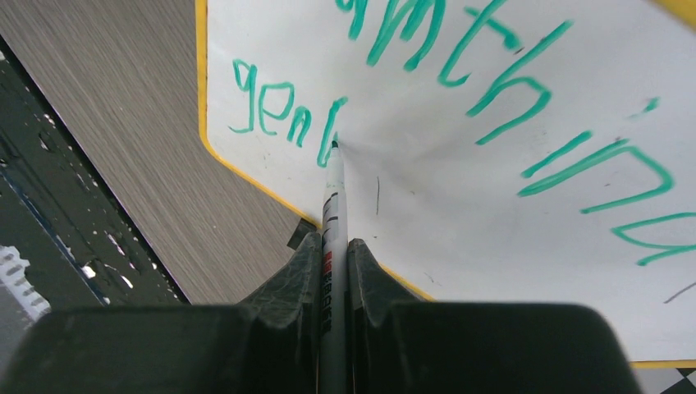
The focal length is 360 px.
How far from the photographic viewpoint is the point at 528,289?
19.7cm

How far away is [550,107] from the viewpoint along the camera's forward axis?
117 millimetres

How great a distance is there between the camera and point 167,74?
0.266m

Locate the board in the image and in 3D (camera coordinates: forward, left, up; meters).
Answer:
[444,197], at (0.174, -0.049, 0.002)

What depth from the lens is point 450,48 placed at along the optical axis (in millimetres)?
118

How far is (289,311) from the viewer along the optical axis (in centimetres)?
7.2

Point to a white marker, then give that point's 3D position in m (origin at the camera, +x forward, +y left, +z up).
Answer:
(332, 197), at (0.148, 0.005, 0.002)

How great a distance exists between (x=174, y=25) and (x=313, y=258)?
23.5 cm

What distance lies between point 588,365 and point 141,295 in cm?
34.3

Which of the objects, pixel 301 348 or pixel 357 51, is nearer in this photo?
pixel 301 348

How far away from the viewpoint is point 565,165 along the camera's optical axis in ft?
0.429

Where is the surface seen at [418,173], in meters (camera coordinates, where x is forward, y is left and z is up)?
(0.170, -0.036, 0.013)

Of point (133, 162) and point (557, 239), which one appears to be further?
point (133, 162)

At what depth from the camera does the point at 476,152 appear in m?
0.145

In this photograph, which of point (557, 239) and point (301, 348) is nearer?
point (301, 348)

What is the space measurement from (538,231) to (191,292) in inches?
10.59

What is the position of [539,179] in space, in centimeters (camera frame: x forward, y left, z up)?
(14.0, -7.8, 0.9)

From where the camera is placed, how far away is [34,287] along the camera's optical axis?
304 millimetres
